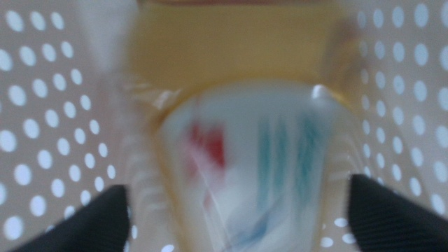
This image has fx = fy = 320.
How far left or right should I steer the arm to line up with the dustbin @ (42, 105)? From here, 10.7 cm to the left.
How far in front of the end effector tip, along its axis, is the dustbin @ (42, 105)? The dustbin @ (42, 105) is 7.3 cm ahead.
